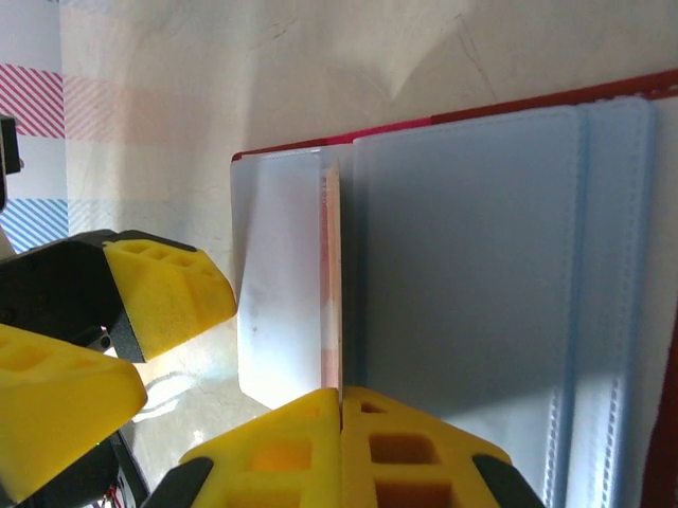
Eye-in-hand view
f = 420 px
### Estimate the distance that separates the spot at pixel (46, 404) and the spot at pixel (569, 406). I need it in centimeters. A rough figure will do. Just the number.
12

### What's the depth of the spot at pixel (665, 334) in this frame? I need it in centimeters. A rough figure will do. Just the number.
7

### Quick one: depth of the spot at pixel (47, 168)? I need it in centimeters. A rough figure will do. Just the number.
59

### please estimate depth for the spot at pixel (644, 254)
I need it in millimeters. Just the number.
75

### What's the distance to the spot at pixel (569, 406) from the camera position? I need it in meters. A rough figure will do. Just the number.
0.08

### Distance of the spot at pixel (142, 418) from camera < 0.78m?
yes

